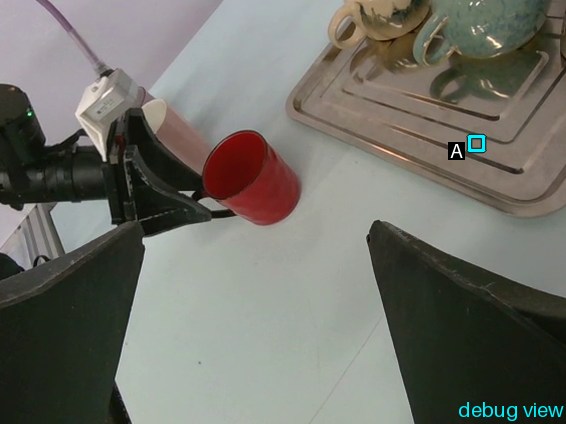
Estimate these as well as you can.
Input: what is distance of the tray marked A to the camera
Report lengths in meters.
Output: 0.379
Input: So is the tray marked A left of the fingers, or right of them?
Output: right
